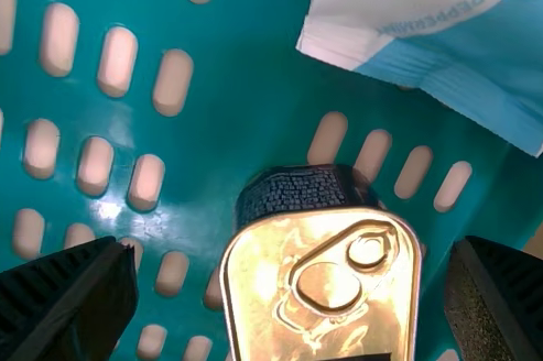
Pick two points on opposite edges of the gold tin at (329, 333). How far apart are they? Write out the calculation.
Actual size ≈ 5.6 cm
Edges: (231, 347), (415, 322)
Size in pixels = √((415 - 231)² + (347 - 322)²) = 186 px
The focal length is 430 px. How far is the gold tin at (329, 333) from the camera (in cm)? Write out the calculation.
Depth = focal length · actual size / size in pixels = 430 · 5.6 / 186 = 12.9 cm
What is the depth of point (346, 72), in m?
0.146
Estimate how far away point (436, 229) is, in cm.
17.6
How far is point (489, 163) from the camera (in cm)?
16.5
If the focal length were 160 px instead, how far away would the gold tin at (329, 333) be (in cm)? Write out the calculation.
Depth = focal length · actual size / size in pixels = 160 · 5.6 / 186 = 4.8 cm
